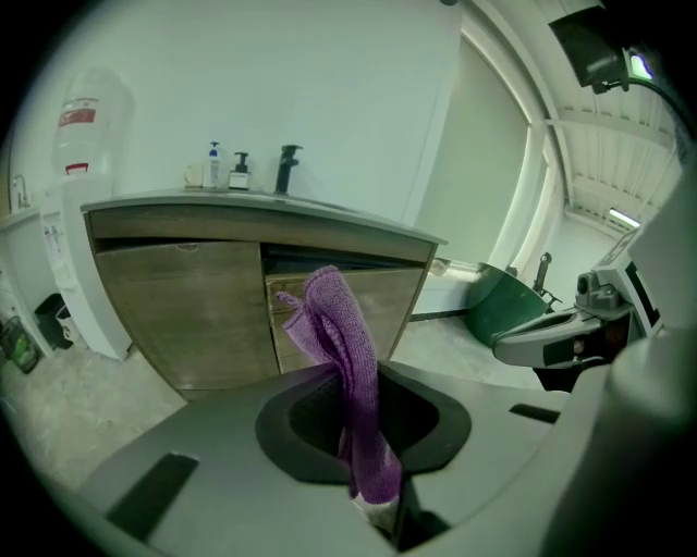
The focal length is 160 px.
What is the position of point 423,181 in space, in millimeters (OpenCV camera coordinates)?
(381, -540, 788)

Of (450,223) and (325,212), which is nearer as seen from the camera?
(325,212)

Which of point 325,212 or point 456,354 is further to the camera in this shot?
point 456,354

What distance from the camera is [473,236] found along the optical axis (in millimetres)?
1374

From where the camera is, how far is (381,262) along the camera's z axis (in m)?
0.363

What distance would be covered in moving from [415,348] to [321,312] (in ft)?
4.003

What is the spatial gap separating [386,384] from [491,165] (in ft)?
6.139

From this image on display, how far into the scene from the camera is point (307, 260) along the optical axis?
0.306 meters

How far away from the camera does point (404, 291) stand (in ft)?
1.403

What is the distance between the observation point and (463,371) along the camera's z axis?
979mm

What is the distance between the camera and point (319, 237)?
286 mm

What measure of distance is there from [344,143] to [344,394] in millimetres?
827

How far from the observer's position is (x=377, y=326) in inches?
17.76

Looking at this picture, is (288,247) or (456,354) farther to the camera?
(456,354)

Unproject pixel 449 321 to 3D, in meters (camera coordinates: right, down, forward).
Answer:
(0.979, 0.434, 1.527)

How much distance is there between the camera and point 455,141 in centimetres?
84.1

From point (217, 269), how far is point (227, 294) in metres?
0.055

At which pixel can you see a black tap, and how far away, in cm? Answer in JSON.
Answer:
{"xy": [286, 169], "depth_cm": 51.3}
